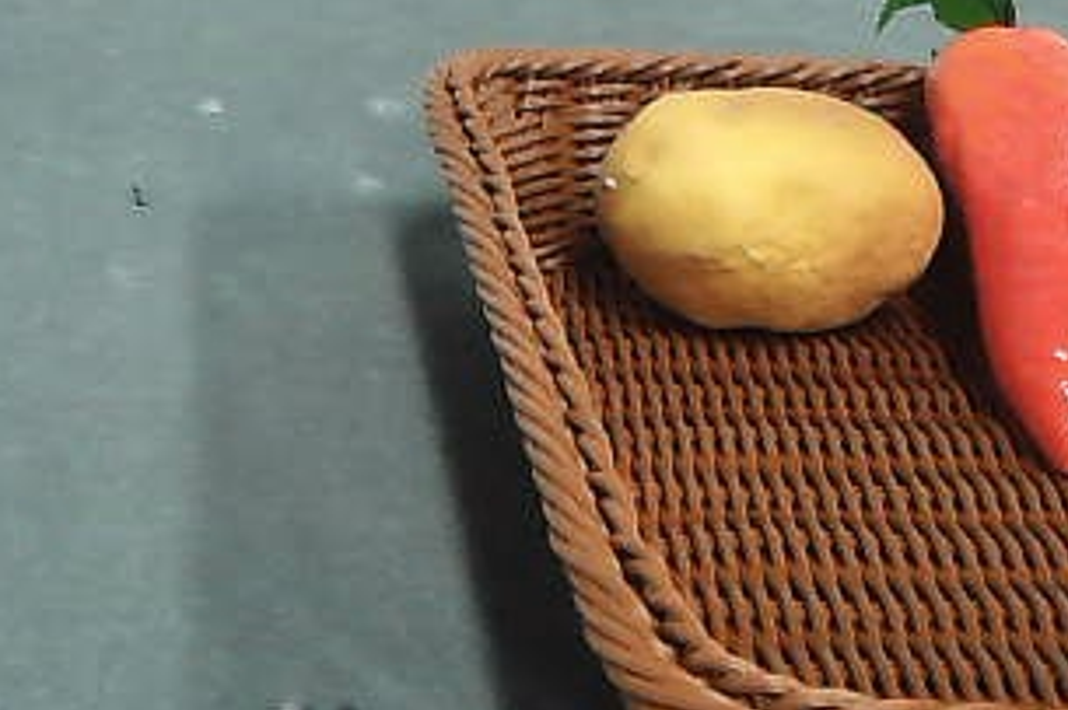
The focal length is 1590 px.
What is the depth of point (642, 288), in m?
0.418
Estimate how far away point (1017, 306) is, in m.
0.387
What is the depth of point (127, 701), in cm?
30.3
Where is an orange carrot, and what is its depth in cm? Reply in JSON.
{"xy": [1006, 89], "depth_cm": 41.9}
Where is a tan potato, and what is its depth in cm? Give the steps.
Pixel: (758, 211)
Endpoints: (600, 209), (940, 209)
Span in the image = 940 - 600 = 340 px
Real span ≈ 8.6 cm
Distance from the camera = focal length × real span / span in the image = 1590 × 8.6 / 340 = 40.2 cm
